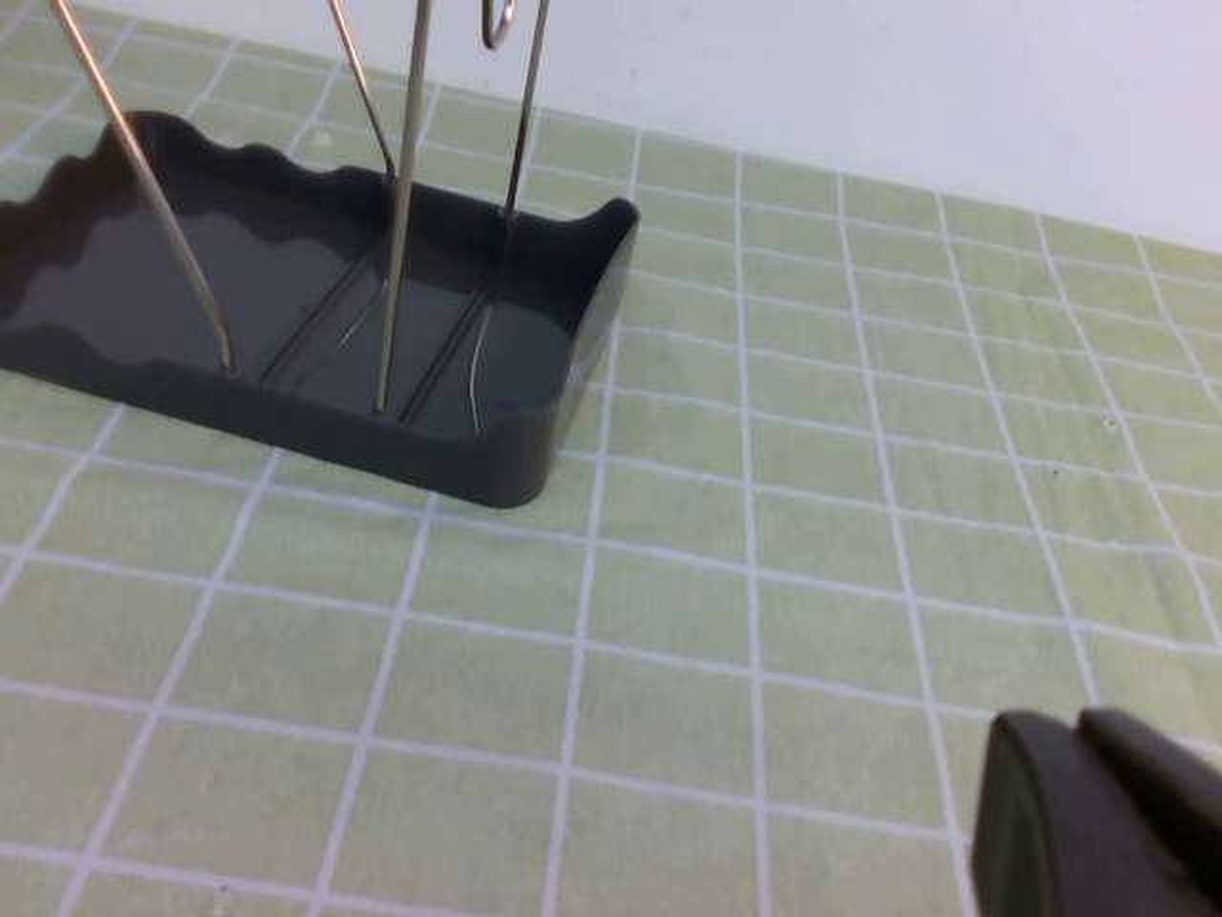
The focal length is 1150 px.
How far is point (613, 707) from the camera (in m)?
0.299
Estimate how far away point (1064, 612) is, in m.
0.361
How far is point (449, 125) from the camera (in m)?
0.535
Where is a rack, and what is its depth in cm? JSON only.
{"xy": [285, 325], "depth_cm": 39.8}
